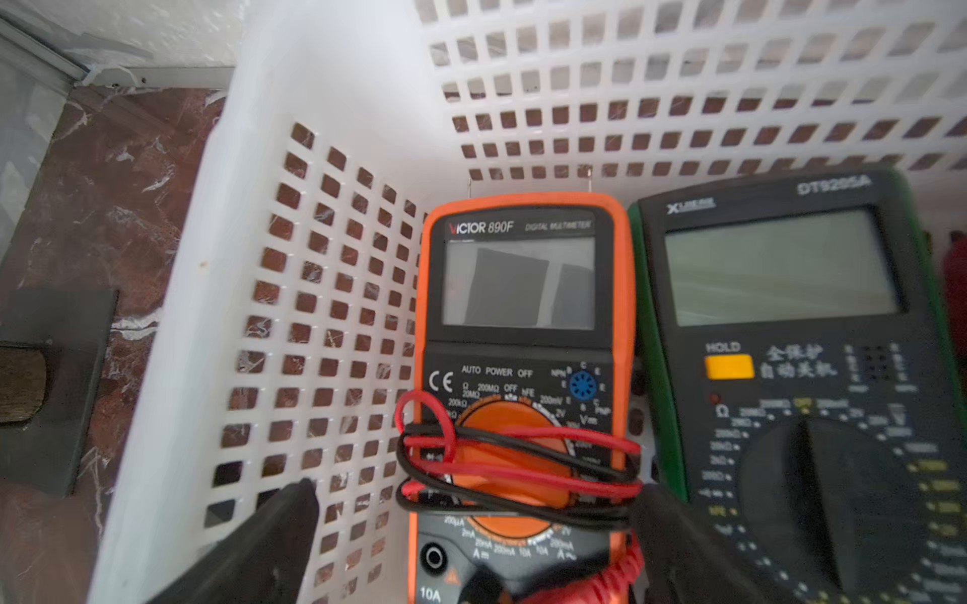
**Question:** If this image had been mistakenly mirrored left-to-right, on which side of the orange multimeter @ (525, 298) would the dial @ (831, 502) appear, left or right?
**Answer:** left

**Question:** If the arm on the image's right takes whichever of the two is further right, which does it take, the orange multimeter @ (525, 298) or the green multimeter @ (807, 405)?
**Answer:** the green multimeter

**Question:** Using top-left origin pixel coordinates, which of the orange multimeter @ (525, 298) or the dial @ (831, 502) has the maximum vertical coordinate?
**Answer:** the dial

**Question:** Turning the camera which way, left or right, would fail to move the green multimeter @ (807, 405) toward the centre of the frame?
**Answer:** left

**Question:** If the gripper needs to reach the dial @ (831, 502), does it go right or left from the camera's viewpoint?
**Answer:** right

